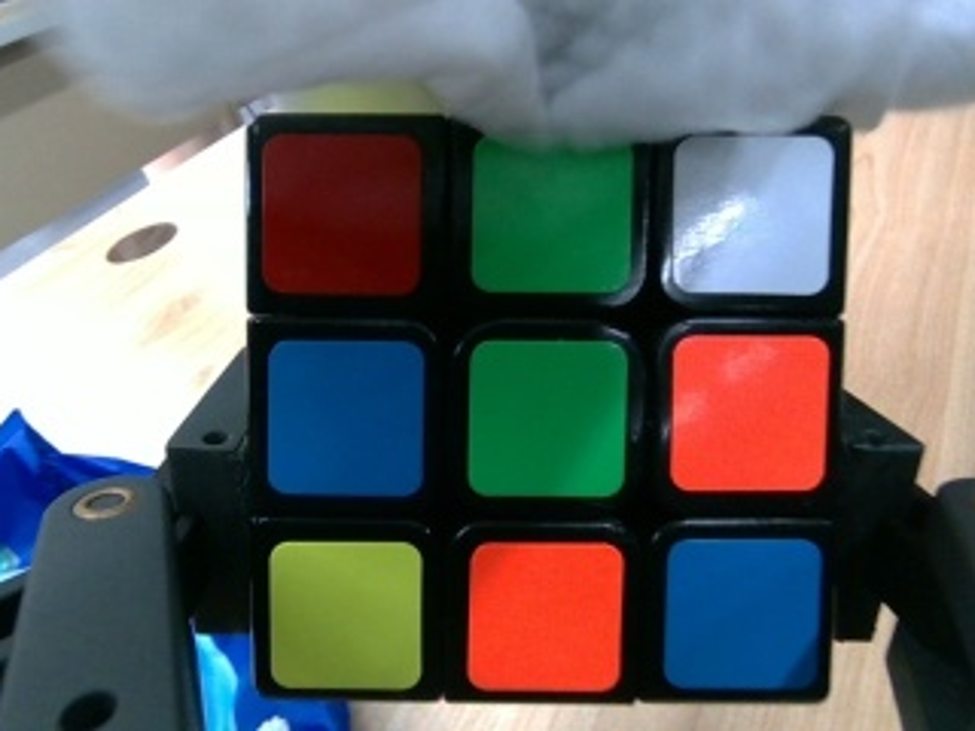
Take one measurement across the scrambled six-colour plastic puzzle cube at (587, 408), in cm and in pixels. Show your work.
Real size ≈ 6.1 cm
Edges: (251, 408), (836, 408)
Size in the image = 836 - 251 = 585 px
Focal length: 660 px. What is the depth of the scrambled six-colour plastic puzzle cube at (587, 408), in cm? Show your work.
Depth = focal length * real size / size in the image = 660 * 6.1 / 585 = 6.9 cm
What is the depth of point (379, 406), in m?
0.069
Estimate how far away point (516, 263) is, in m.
0.067
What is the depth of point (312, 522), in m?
0.071
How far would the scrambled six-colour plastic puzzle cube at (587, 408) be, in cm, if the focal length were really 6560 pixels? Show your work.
Depth = focal length * real size / size in the image = 6560 * 6.1 / 585 = 68.4 cm
